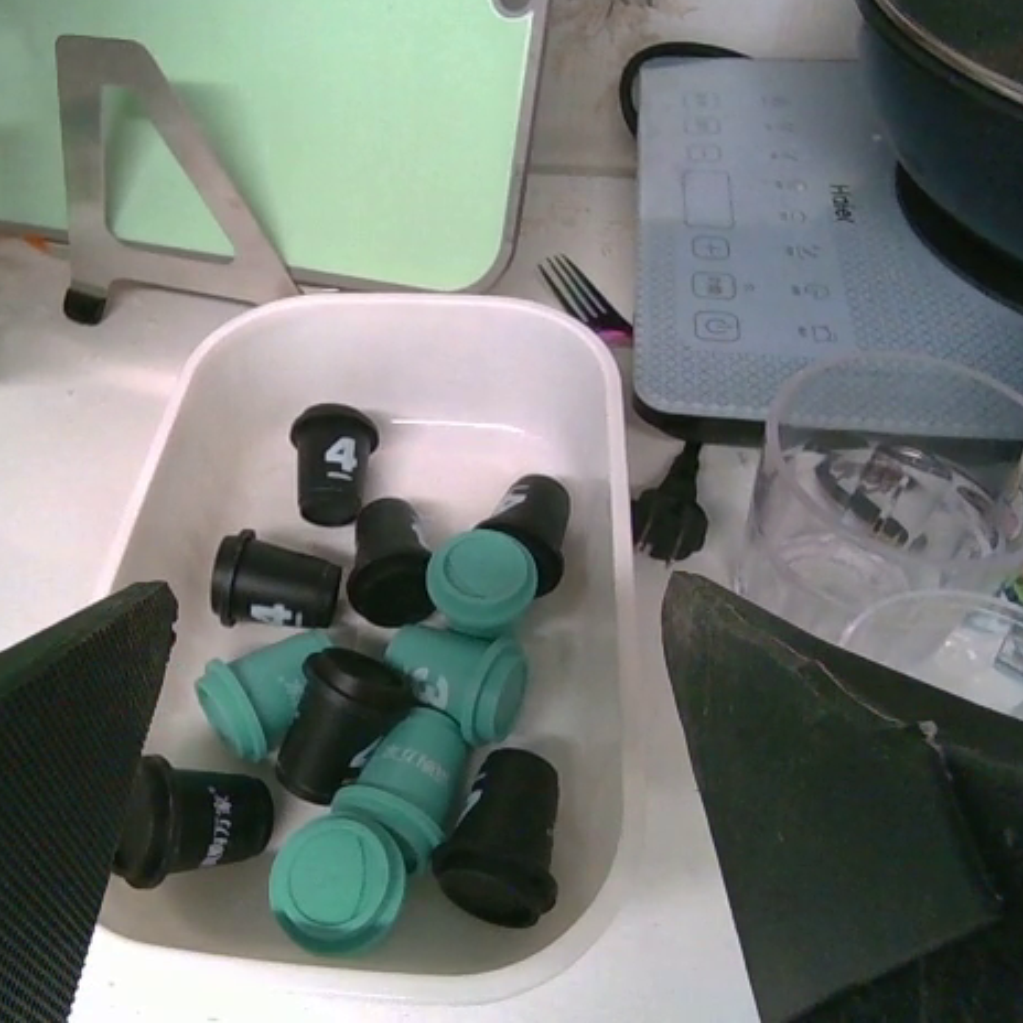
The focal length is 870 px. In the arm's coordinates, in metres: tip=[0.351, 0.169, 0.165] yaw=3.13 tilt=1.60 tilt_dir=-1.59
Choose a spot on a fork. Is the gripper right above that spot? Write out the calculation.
Fork: at (587, 294)
Going straight down, the gripper lands at: (438, 855)
Offset right in the picture ≈ 0.077 m
Offset up in the picture ≈ 0.271 m
Picture right, in the arm's axes = (cos(yaw), sin(yaw)) = (cos(3.13), sin(3.13)) = (-1.000, 0.012)
Picture up, in the arm's axes = (-sin(yaw), cos(yaw)) = (-0.012, -1.000)
Move = offset right * picture right + offset up * picture up = 0.077 * (-1.000, 0.012) + 0.271 * (-0.012, -1.000) = (-0.080, -0.270) m
New position = tip + move = (0.351, 0.169) + (-0.080, -0.270) = (0.271, -0.101) m
Distance to move = sqrt((-0.080)^2 + (-0.270)^2) = 0.282 m
Lined up (within 0.02 m)? 0.282 >= 0.02, so no
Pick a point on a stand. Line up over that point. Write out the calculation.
Stand: at (89, 186)
Going straight down, the gripper lands at: (438, 855)
Offset right in the picture ≈ -0.146 m
Offset up in the picture ≈ 0.273 m
Picture right, in the arm's axes = (cos(yaw), sin(yaw)) = (cos(3.13), sin(3.13)) = (-1.000, 0.012)
Picture up, in the arm's axes = (-sin(yaw), cos(yaw)) = (-0.012, -1.000)
Move = offset right * picture right + offset up * picture up = -0.146 * (-1.000, 0.012) + 0.273 * (-0.012, -1.000) = (0.143, -0.275) m
New position = tip + move = (0.351, 0.169) + (0.143, -0.275) = (0.494, -0.106) m
Distance to move = sqrt(0.143^2 + (-0.275)^2) = 0.310 m
Lined up to begin with (within 0.02 m)? 0.310 >= 0.02, so no
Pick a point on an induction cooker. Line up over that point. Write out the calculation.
Induction cooker: at (808, 250)
Going straight down, the gripper lands at: (438, 855)
Offset right in the picture ≈ 0.164 m
Offset up in the picture ≈ 0.238 m
Picture right, in the arm's axes = (cos(yaw), sin(yaw)) = (cos(3.13), sin(3.13)) = (-1.000, 0.012)
Picture up, in the arm's axes = (-sin(yaw), cos(yaw)) = (-0.012, -1.000)
Move = offset right * picture right + offset up * picture up = 0.164 * (-1.000, 0.012) + 0.238 * (-0.012, -1.000) = (-0.167, -0.236) m
New position = tip + move = (0.351, 0.169) + (-0.167, -0.236) = (0.184, -0.067) m
Distance to move = sqrt((-0.167)^2 + (-0.236)^2) = 0.289 m
Lined up to begin with (within 0.02 m)? 0.289 >= 0.02, so no
